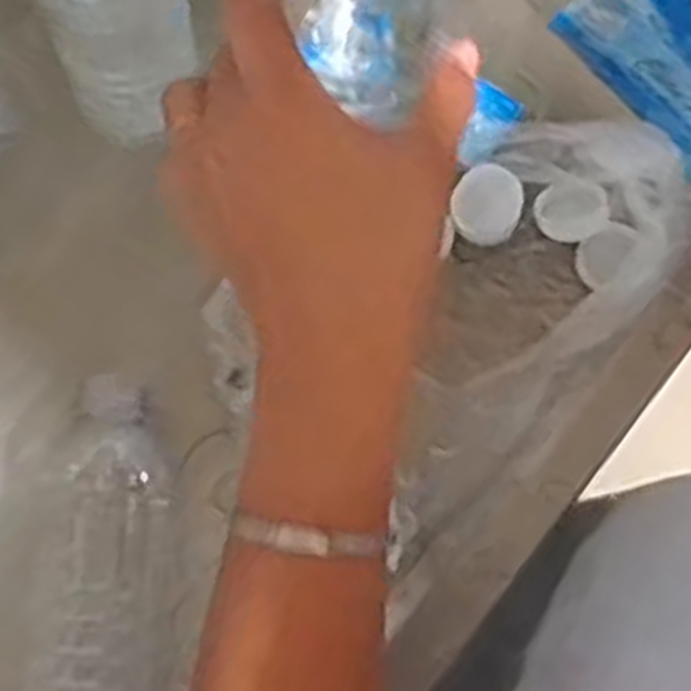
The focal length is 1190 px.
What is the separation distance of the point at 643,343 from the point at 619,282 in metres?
0.029

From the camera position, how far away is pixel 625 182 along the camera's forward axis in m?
0.531

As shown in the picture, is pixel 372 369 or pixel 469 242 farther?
pixel 469 242

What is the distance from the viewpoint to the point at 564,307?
20.99 inches

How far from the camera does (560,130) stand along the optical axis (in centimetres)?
54.7

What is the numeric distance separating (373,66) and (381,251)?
0.060m

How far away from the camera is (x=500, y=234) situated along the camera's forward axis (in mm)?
532

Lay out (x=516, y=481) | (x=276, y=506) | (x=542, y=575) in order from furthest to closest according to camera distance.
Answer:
(x=542, y=575) > (x=516, y=481) > (x=276, y=506)

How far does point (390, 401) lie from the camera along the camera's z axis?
0.357m

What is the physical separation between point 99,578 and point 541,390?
0.204 metres

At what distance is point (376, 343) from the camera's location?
0.359 metres

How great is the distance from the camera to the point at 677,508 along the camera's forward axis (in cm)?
43.1

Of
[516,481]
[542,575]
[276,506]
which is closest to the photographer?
[276,506]

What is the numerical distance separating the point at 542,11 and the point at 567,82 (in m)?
0.041

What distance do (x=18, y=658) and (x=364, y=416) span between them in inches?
11.64

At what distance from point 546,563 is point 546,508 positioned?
0.116 meters

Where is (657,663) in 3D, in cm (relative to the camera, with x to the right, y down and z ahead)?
(8.5, 8.7, 32.7)

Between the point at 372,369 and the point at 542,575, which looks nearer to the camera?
the point at 372,369

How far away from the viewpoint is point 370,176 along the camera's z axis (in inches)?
14.66

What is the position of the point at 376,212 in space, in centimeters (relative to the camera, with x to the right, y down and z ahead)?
(1.0, -4.2, 37.0)

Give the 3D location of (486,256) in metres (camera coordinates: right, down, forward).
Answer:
(0.064, -0.041, 0.540)

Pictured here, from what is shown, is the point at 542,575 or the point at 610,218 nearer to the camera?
the point at 610,218

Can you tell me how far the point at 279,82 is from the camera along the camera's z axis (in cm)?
37.1
